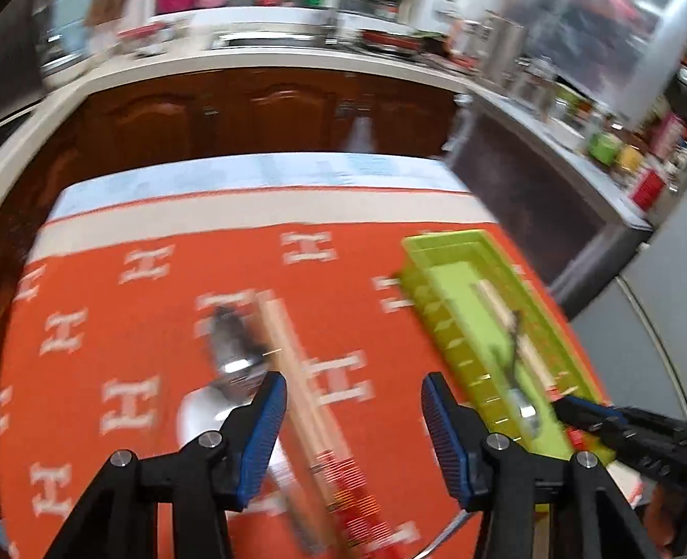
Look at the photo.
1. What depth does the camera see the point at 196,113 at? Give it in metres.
0.659
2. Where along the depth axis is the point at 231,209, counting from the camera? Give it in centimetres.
36.1
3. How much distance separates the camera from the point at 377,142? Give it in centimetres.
92.7
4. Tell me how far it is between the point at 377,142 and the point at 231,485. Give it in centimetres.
100.1
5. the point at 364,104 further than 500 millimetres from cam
yes
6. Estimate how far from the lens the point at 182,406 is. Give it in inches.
8.2
